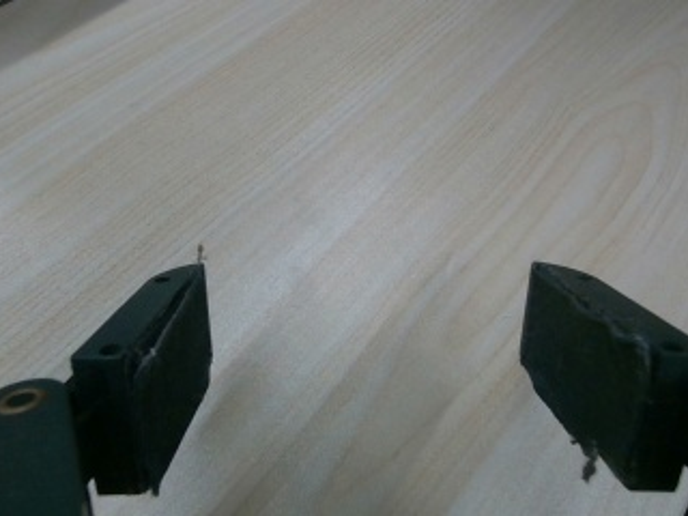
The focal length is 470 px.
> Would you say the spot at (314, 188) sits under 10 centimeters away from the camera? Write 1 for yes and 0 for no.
0
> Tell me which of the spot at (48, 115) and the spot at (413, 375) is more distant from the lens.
That's the spot at (48, 115).
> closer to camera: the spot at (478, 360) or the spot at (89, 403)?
The spot at (89, 403) sits closer.
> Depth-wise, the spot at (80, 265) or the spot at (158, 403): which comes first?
The spot at (158, 403), I think.
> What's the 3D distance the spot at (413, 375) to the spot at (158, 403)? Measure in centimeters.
My estimate is 7.2 centimeters.
